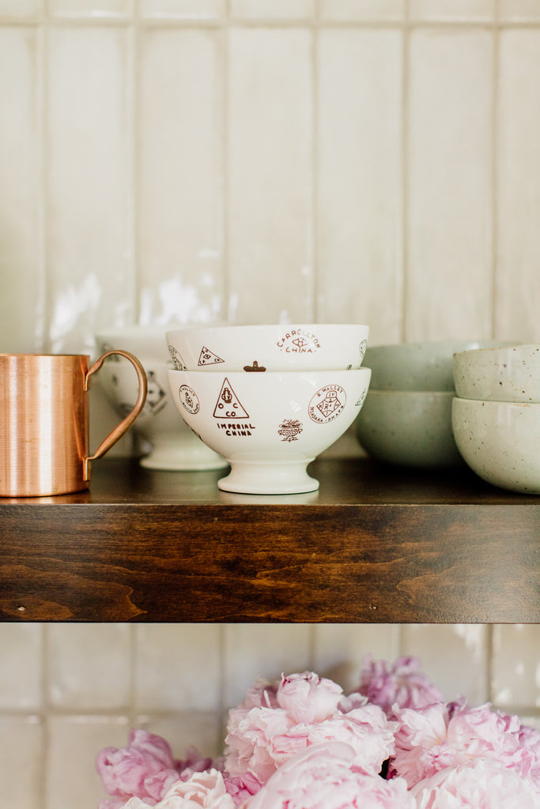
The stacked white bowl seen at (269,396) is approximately twelve centimetres in width.
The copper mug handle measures four centimetres across.
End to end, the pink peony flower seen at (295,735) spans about eleven centimetres.
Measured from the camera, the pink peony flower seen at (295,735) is sixty centimetres away.
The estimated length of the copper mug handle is nine centimetres.
